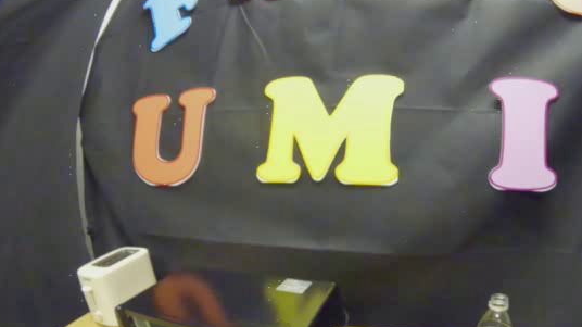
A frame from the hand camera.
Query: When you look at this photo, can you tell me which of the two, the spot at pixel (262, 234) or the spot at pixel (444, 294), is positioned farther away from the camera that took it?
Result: spot at pixel (262, 234)
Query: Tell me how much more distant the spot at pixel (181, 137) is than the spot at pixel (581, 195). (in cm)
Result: 41.8
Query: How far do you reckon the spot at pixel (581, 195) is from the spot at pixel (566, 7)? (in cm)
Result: 55.7
